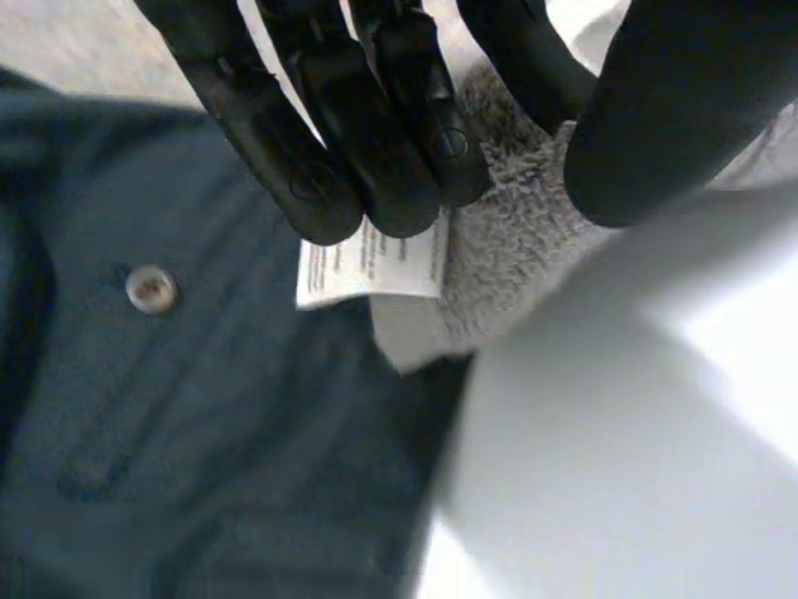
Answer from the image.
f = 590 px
**To pick up the button, how wide is it across? (in cm) Reply in plain English.**
Width-wise, the button comes in at 1.6 centimeters.

**Give the depth of the button relative to the camera. (in cm) Reply in plain English.**
The distance from the camera to the button is 20.2 centimeters.

